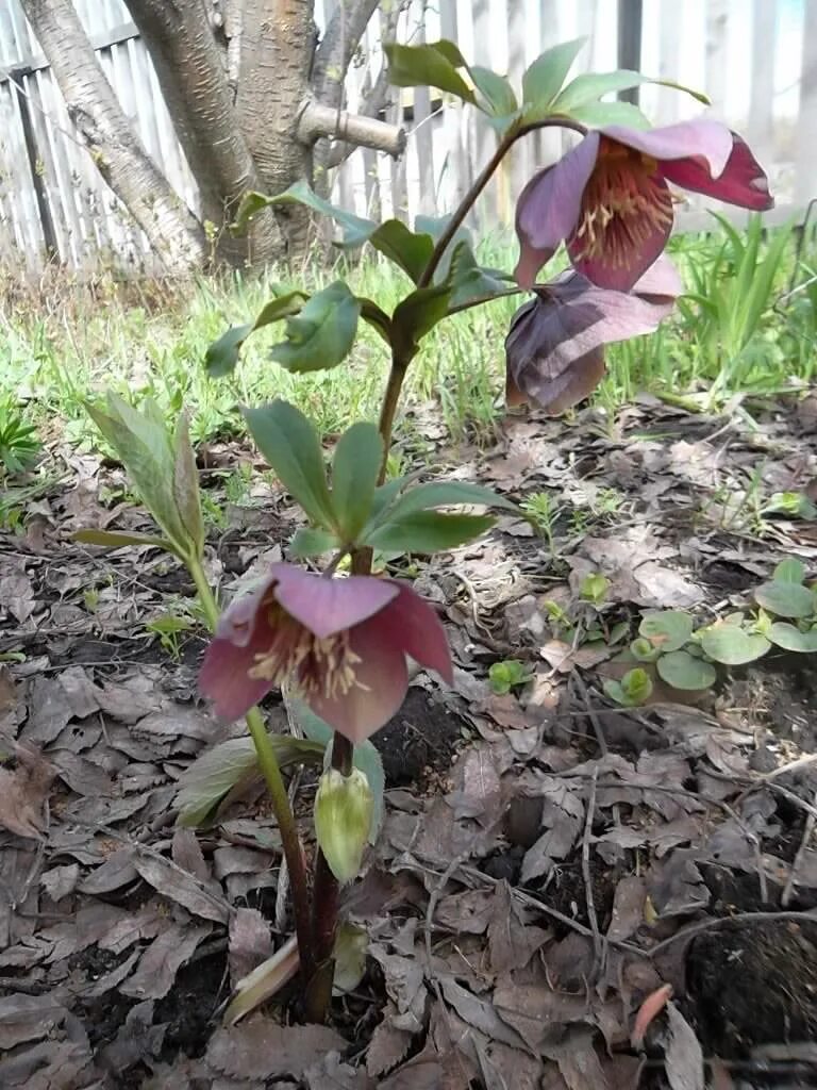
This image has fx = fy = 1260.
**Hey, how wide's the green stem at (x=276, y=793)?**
About 0.6 cm.

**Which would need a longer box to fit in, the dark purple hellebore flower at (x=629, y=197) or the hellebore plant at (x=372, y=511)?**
The hellebore plant.

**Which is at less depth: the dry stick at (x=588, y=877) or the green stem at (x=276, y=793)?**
The green stem.

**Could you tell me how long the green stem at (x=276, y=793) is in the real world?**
About 14.2 cm.

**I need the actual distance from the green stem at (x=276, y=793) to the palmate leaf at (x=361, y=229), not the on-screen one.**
About 18.7 cm.

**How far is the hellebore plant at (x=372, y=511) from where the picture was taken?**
About 38.6 cm.

